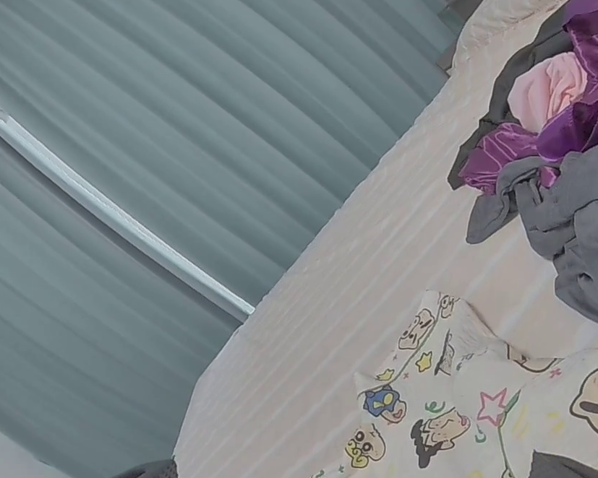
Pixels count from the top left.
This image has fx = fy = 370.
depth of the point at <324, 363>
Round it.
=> about 0.52 m
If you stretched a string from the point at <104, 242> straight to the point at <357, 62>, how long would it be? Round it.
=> about 1.31 m
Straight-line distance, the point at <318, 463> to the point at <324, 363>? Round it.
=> about 0.18 m
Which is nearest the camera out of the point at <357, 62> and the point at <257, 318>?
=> the point at <257, 318>
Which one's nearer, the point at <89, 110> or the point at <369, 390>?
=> the point at <369, 390>
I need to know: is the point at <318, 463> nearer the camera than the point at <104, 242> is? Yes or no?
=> yes
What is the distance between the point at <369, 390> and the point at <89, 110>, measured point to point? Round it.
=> about 1.60 m
